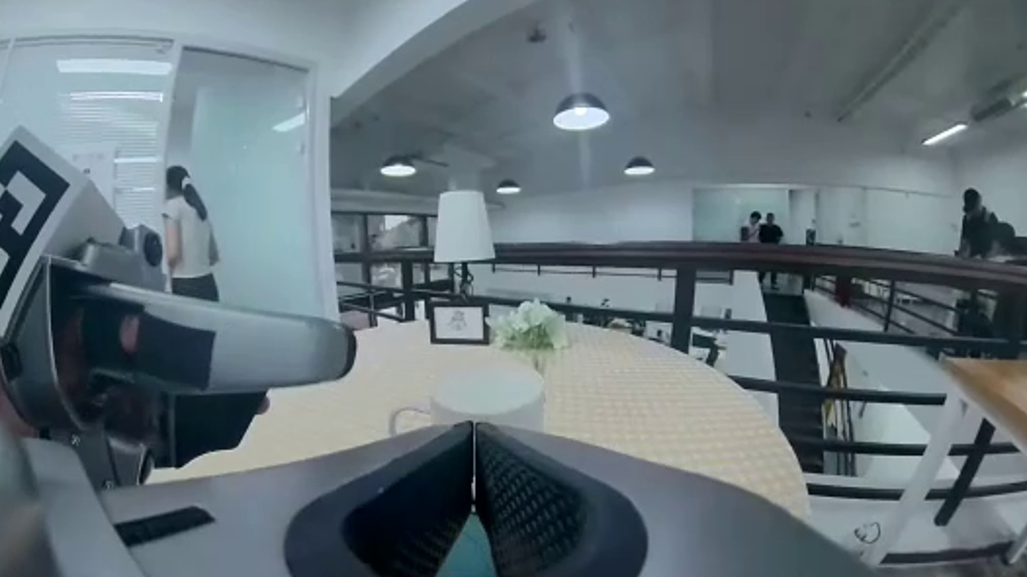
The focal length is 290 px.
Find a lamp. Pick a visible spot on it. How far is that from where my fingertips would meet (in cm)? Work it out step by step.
Where the fingertips would meet: pixel (459, 423), depth ~ 10.7 cm
Lamp: pixel (462, 239), depth ~ 69.8 cm
Forward = object depth - fingertip depth = 69.8 - 10.7 = 59.1 cm
Right of the fingertips ~ -3.0 cm
Down from the fingertips ~ -16.0 cm
Total distance = sqrt(forward**2 + right**2 + down**2) = sqrt(59.1**2 + (-3.0)**2 + (-16.0)**2) = 61.3 cm
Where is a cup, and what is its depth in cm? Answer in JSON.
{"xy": [505, 396], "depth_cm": 18.1}
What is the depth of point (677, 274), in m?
0.791
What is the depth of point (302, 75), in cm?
166.7
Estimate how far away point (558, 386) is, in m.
0.488
